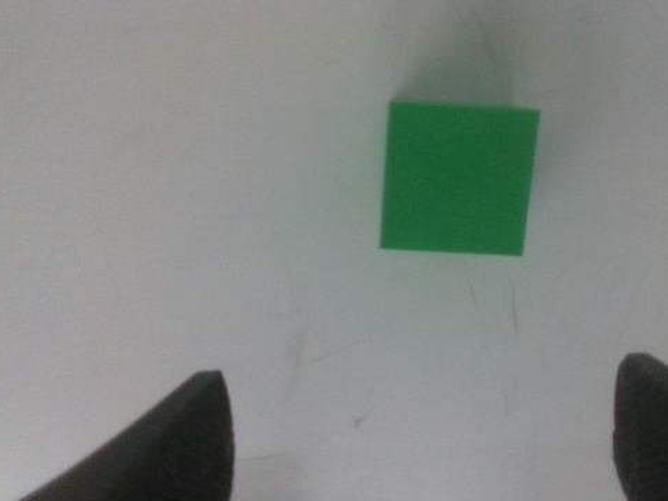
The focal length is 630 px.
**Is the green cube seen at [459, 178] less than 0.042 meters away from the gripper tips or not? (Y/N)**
N

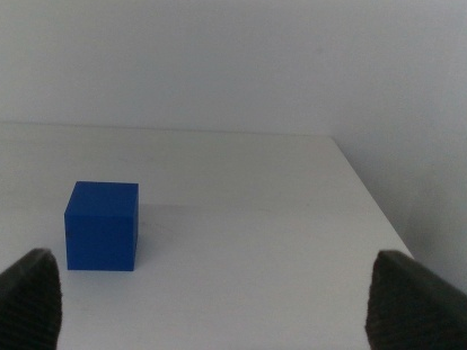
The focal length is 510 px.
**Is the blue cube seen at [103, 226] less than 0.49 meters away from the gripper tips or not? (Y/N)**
Y

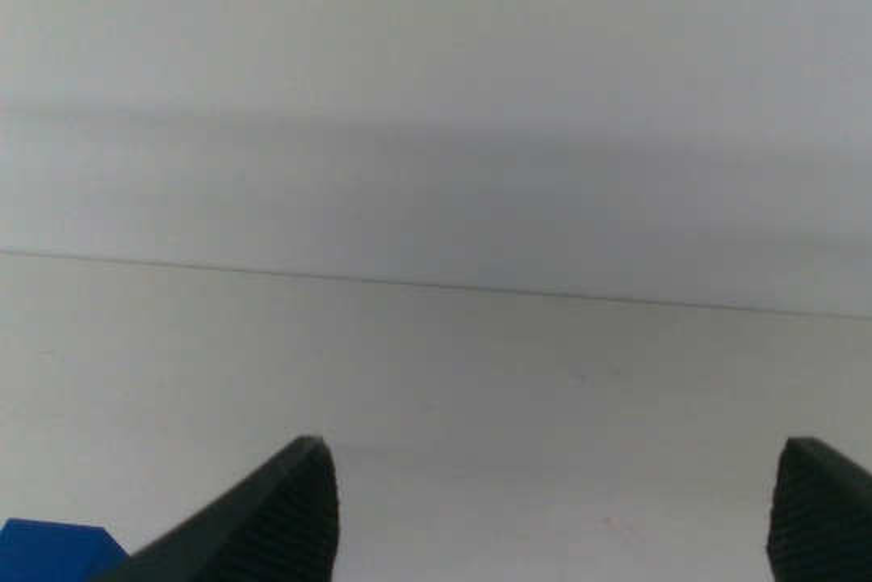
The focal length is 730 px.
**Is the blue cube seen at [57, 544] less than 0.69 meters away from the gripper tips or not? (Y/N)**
Y

